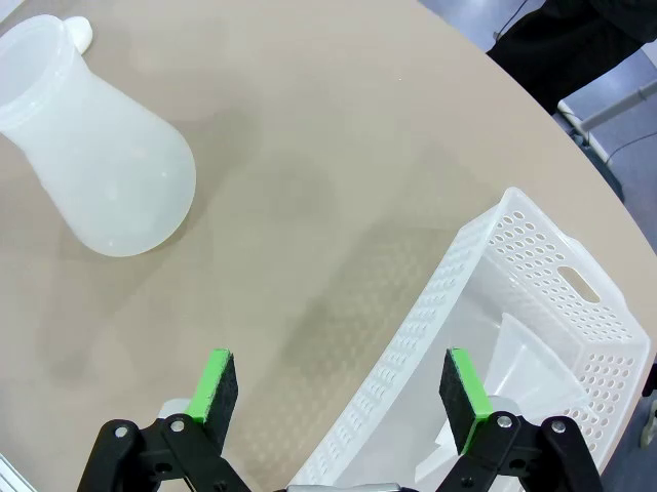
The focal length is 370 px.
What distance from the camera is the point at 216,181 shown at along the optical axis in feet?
0.867

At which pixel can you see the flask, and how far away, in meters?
(99, 164), 0.148 meters

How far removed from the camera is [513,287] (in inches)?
11.65

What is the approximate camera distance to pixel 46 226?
0.234m

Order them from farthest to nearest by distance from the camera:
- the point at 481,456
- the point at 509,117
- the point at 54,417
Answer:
the point at 509,117 > the point at 54,417 > the point at 481,456

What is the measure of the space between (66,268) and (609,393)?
1.512 feet

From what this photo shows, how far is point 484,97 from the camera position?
0.321 metres

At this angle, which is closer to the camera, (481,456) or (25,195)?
(481,456)

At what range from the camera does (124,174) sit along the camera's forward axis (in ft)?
0.552

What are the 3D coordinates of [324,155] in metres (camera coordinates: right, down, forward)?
(-0.004, -0.073, 0.282)

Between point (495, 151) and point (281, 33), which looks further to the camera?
point (495, 151)

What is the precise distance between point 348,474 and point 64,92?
292 millimetres

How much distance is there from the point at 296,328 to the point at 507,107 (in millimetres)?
290

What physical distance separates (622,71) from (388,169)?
104.13 inches

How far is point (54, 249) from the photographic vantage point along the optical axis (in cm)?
23.3

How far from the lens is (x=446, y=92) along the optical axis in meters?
0.313

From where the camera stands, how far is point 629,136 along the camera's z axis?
1.632 metres

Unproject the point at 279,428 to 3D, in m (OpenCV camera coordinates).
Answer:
(-0.036, 0.128, 0.246)
